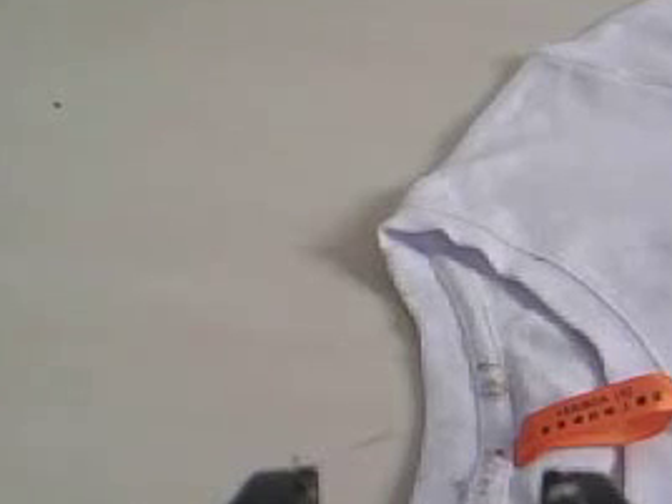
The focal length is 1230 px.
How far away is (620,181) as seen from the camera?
18.68 inches

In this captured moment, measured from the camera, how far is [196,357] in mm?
398

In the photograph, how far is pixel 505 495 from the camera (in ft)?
1.118

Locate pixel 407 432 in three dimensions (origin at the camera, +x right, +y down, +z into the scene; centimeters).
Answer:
(2.1, 5.4, 36.8)

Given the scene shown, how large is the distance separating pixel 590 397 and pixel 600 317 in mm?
55

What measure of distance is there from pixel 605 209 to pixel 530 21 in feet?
0.527

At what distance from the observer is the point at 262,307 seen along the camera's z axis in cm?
41.8

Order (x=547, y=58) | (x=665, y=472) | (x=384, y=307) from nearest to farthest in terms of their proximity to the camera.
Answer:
(x=665, y=472) → (x=384, y=307) → (x=547, y=58)

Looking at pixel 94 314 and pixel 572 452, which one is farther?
pixel 94 314

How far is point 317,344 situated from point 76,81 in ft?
0.678

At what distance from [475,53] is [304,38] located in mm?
80

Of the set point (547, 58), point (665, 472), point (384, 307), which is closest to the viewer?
point (665, 472)

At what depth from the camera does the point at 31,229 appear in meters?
0.456

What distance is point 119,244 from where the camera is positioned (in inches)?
17.65

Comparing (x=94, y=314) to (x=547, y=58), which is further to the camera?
(x=547, y=58)

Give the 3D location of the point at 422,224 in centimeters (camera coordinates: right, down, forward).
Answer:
(3.1, -1.0, 43.9)

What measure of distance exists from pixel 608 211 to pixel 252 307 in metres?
0.140

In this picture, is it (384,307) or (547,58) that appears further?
(547,58)

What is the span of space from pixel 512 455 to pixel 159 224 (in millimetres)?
170

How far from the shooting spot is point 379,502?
347 mm

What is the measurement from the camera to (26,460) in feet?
1.197

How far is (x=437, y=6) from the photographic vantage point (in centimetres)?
60.1

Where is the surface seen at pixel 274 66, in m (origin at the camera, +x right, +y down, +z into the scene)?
(-0.027, -0.083, 0.553)
